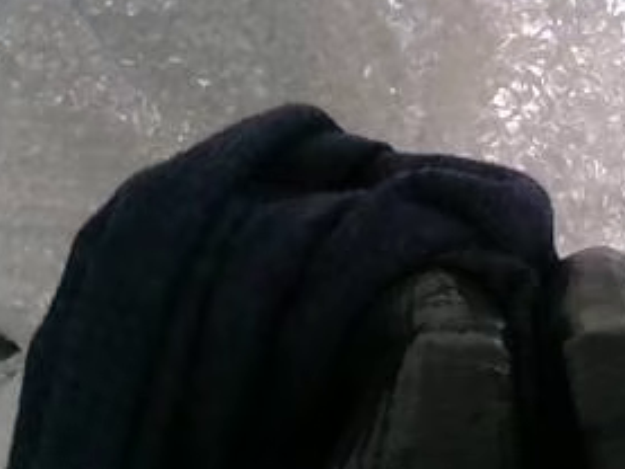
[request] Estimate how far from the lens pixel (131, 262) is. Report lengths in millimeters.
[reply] 86
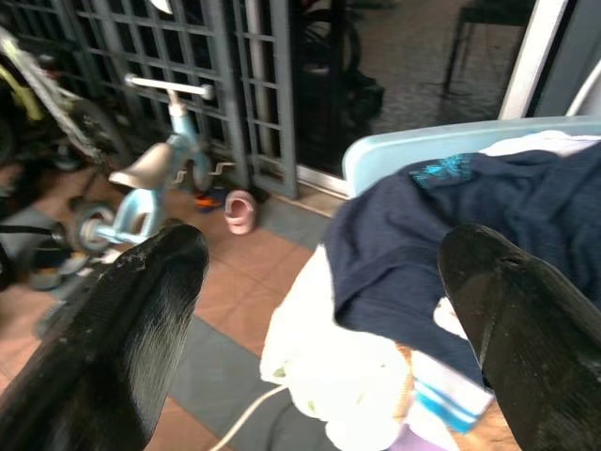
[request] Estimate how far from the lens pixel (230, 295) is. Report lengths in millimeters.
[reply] 1066
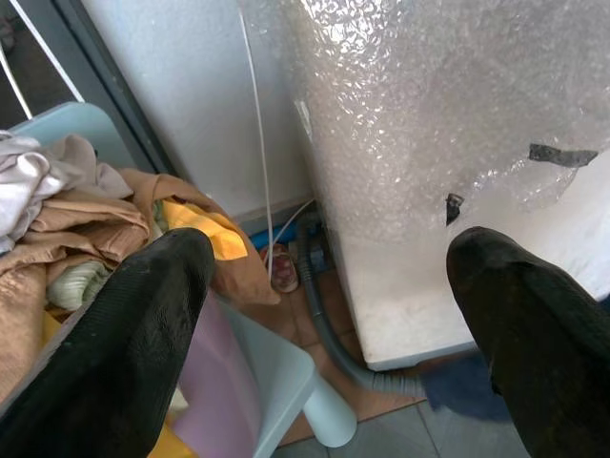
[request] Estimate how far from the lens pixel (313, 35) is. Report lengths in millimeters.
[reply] 298
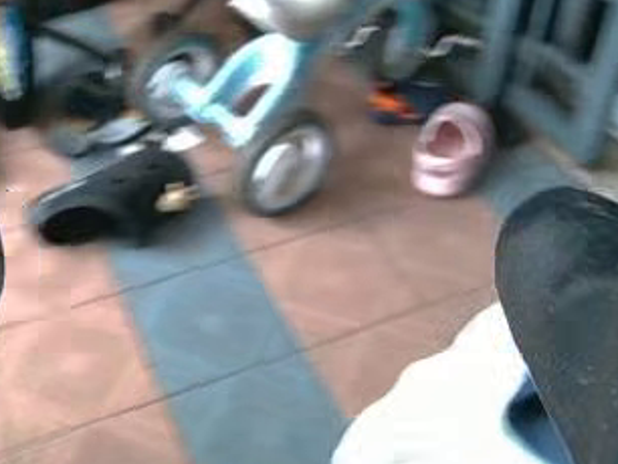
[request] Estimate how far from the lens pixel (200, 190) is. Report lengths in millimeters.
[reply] 1265
